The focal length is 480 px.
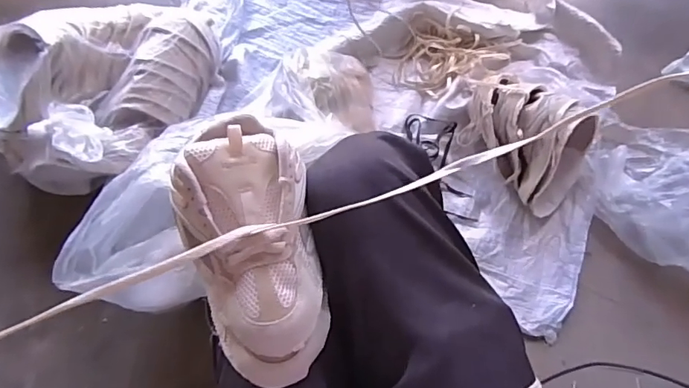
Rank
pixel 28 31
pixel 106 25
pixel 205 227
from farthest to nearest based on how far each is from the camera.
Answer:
pixel 106 25
pixel 28 31
pixel 205 227

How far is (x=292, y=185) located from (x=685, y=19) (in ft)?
3.75

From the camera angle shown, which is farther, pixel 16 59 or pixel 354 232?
pixel 16 59

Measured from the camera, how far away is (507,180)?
952mm

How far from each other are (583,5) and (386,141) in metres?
0.95

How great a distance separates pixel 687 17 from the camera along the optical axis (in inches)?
43.56

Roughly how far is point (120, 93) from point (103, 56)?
119 mm

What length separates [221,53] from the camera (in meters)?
1.10

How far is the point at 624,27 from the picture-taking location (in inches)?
43.08

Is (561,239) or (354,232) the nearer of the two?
(354,232)

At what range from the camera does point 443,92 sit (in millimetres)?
1032

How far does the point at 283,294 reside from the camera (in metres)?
0.40

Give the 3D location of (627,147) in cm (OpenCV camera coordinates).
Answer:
(58.2, -9.6, 99.3)

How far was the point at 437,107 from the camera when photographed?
1020 millimetres

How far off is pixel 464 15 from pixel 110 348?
1005 mm

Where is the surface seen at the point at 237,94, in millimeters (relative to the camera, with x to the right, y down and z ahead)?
(-232, -217, 1050)

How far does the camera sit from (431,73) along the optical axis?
106.6cm

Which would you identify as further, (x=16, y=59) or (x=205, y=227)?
(x=16, y=59)

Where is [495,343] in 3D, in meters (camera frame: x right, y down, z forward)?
(0.129, 0.128, 0.414)

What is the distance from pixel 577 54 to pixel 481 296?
871mm

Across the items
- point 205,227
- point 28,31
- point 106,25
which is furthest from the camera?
point 106,25

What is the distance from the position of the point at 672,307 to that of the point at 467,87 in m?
0.58

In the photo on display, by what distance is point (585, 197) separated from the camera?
3.148 feet
